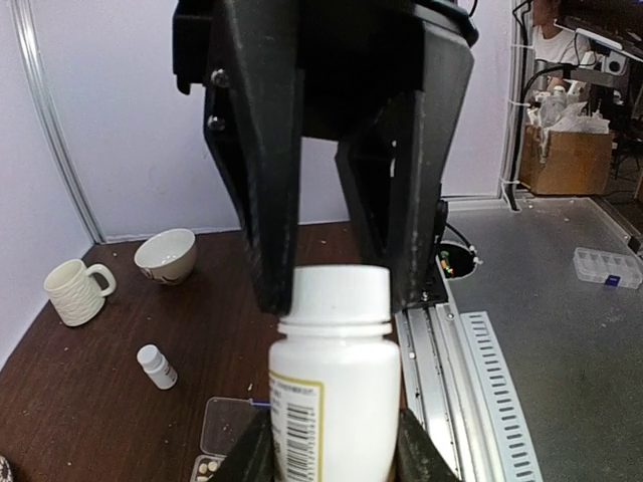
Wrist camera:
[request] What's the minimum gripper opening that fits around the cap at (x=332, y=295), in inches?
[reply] about 0.5 inches
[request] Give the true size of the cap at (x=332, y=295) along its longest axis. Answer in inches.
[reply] about 0.9 inches
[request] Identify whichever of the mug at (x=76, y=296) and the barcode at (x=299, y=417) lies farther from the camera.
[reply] the mug
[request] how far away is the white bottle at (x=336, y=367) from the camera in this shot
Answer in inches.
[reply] about 2.7 inches
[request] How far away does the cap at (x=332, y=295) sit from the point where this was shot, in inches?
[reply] about 2.9 inches
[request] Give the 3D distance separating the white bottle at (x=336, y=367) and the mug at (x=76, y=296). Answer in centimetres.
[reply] about 59.2 centimetres
